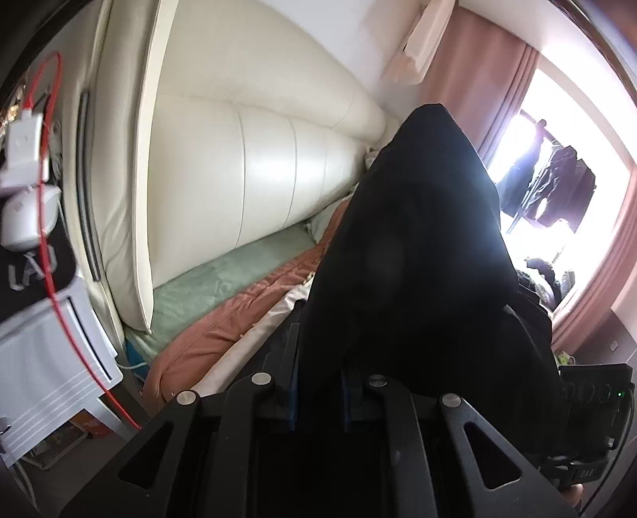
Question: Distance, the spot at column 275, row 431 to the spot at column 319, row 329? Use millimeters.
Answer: 39 mm.

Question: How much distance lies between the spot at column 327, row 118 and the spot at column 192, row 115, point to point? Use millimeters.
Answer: 549 mm.

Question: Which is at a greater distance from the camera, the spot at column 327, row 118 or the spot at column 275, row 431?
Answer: The spot at column 327, row 118.

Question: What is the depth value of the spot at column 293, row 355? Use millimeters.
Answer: 87 mm.

